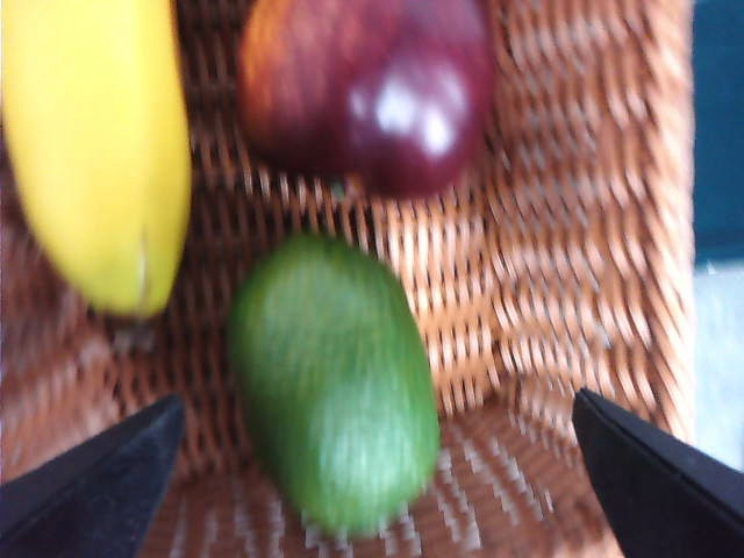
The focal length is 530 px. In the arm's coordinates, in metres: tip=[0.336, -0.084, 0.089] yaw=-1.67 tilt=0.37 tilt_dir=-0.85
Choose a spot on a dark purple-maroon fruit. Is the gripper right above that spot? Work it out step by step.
Dark purple-maroon fruit: at (379, 88)
Spot straight below the gripper: (381, 402)
Offset right in the picture ≈ -0.001 m
Offset up in the picture ≈ 0.070 m
Picture right, in the arm's axes = (cos(yaw), sin(yaw)) = (cos(-1.67), sin(-1.67)) = (-0.099, -0.995)
Picture up, in the arm's axes = (-sin(yaw), cos(yaw)) = (0.995, -0.099)
Move = offset right * picture right + offset up * picture up = -0.001 * (-0.099, -0.995) + 0.070 * (0.995, -0.099) = (0.070, -0.006) m
Target = tip + move = (0.336, -0.084) + (0.070, -0.006) = (0.406, -0.090) m
Length of the move = sqrt(0.070^2 + (-0.006)^2) = 0.070 m
Lined up (within 0.02 m)? 0.070 >= 0.02, so no
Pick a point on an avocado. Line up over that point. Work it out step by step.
Avocado: at (331, 385)
Spot straight below the gripper: (381, 402)
Offset right in the picture ≈ -0.011 m
Offset up in the picture ≈ 0.004 m
Picture right, in the arm's axes = (cos(yaw), sin(yaw)) = (cos(-1.67), sin(-1.67)) = (-0.099, -0.995)
Picture up, in the arm's axes = (-sin(yaw), cos(yaw)) = (0.995, -0.099)
Move = offset right * picture right + offset up * picture up = -0.011 * (-0.099, -0.995) + 0.004 * (0.995, -0.099) = (0.005, 0.011) m
Target = tip + move = (0.336, -0.084) + (0.005, 0.011) = (0.341, -0.073) m
Length of the move = sqrt(0.005^2 + 0.011^2) = 0.012 m
Lined up before moving (within 0.02 m)? 0.012 < 0.02, so yes
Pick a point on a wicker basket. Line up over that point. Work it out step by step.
Wicker basket: at (558, 233)
Spot straight below the gripper: (381, 402)
Offset right in the picture ≈ 0.063 m
Offset up in the picture ≈ 0.039 m
Picture right, in the arm's axes = (cos(yaw), sin(yaw)) = (cos(-1.67), sin(-1.67)) = (-0.099, -0.995)
Picture up, in the arm's axes = (-sin(yaw), cos(yaw)) = (0.995, -0.099)
Move = offset right * picture right + offset up * picture up = 0.063 * (-0.099, -0.995) + 0.039 * (0.995, -0.099) = (0.033, -0.067) m
Target = tip + move = (0.336, -0.084) + (0.033, -0.067) = (0.369, -0.151) m
Length of the move = sqrt(0.033^2 + (-0.067)^2) = 0.075 m
Lined up before moving (within 0.02 m)? 0.075 >= 0.02, so no
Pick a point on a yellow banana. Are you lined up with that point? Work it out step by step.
Yellow banana: at (98, 150)
Spot straight below the gripper: (381, 402)
Offset right in the picture ≈ -0.060 m
Offset up in the picture ≈ 0.058 m
Picture right, in the arm's axes = (cos(yaw), sin(yaw)) = (cos(-1.67), sin(-1.67)) = (-0.099, -0.995)
Picture up, in the arm's axes = (-sin(yaw), cos(yaw)) = (0.995, -0.099)
Move = offset right * picture right + offset up * picture up = -0.060 * (-0.099, -0.995) + 0.058 * (0.995, -0.099) = (0.064, 0.054) m
Target = tip + move = (0.336, -0.084) + (0.064, 0.054) = (0.400, -0.030) m
Length of the move = sqrt(0.064^2 + 0.054^2) = 0.084 m
Lined up (within 0.02 m)? 0.084 >= 0.02, so no
